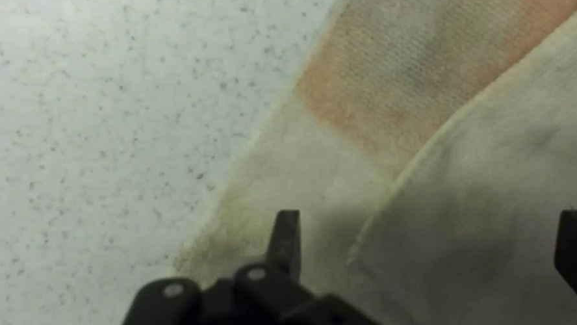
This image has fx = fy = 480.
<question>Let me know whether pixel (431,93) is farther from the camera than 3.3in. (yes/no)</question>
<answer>Yes</answer>
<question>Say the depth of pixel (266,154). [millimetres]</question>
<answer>183</answer>
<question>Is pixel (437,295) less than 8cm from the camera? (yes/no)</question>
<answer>No</answer>
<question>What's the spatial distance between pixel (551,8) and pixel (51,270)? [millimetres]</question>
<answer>216</answer>
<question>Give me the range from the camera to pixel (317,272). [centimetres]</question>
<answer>18.9</answer>
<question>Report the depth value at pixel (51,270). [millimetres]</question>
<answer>201</answer>
